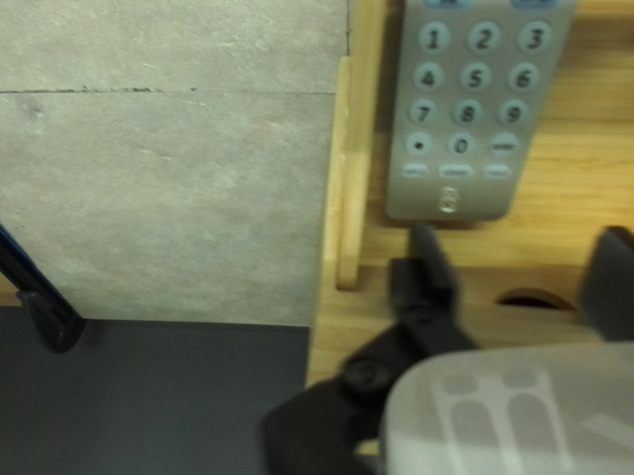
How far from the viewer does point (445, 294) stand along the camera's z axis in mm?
119

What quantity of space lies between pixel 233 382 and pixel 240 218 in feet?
0.740

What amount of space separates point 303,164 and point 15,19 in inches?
7.36

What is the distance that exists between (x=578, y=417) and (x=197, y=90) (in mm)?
275

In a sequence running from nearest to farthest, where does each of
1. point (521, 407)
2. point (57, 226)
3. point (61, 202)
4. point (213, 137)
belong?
point (521, 407) → point (213, 137) → point (61, 202) → point (57, 226)

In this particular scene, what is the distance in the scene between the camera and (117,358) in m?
0.541

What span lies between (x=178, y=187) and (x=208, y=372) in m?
0.254

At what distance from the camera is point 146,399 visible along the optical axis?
20.41 inches

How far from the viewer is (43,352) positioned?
54.9cm

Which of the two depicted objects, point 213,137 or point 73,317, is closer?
point 213,137

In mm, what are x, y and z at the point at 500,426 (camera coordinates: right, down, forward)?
(27, 28, 69)

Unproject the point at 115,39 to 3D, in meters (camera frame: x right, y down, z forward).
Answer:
(-0.114, -0.113, 0.268)

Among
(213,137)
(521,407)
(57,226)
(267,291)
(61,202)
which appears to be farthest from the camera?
(267,291)

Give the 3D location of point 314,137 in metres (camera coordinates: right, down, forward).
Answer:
(-0.002, -0.067, 0.314)

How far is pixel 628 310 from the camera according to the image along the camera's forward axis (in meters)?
0.133

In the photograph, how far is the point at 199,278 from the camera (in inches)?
18.24

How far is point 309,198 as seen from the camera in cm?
36.1

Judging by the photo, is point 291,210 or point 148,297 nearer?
point 291,210

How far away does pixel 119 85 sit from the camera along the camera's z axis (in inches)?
11.51

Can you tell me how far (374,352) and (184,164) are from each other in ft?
0.885

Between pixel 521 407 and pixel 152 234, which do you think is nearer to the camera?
pixel 521 407

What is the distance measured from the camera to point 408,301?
0.396ft

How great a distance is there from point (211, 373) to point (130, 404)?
92 mm
